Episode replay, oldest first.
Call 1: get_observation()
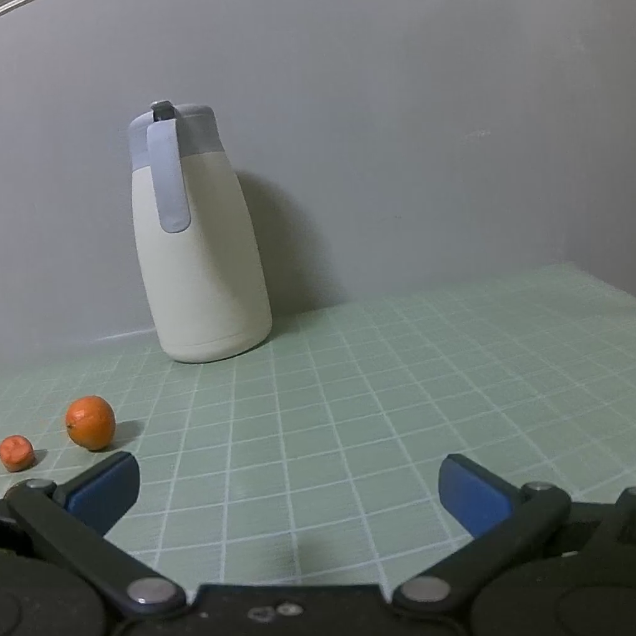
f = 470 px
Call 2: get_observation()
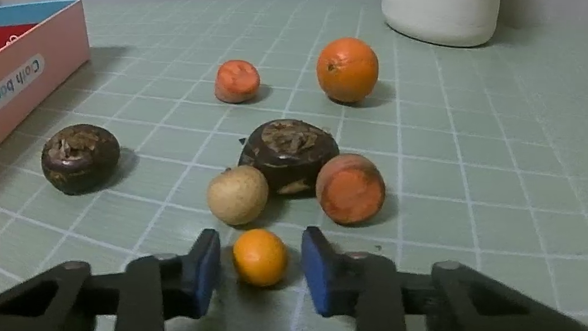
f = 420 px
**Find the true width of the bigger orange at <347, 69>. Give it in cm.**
4.1 cm

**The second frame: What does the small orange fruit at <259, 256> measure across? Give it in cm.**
2.1 cm

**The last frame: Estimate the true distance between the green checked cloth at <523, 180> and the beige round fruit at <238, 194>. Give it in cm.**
16.1 cm

